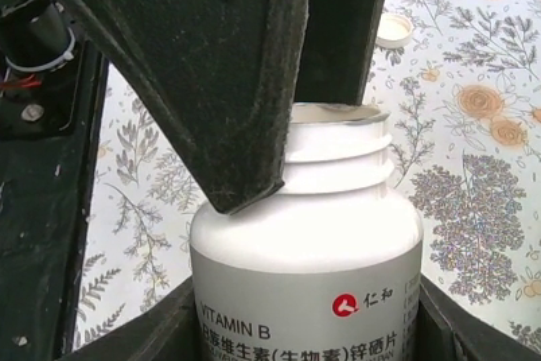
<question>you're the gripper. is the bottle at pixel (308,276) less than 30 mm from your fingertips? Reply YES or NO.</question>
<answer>NO</answer>
